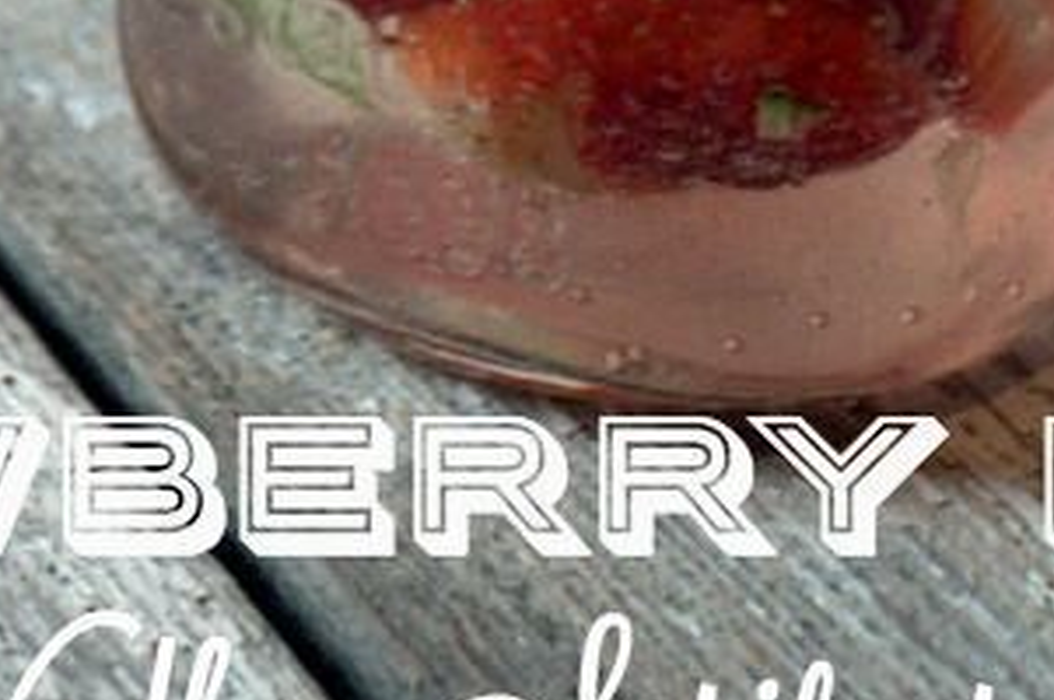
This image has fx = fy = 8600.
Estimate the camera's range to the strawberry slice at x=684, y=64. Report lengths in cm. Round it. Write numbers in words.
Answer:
Sixty-one centimetres
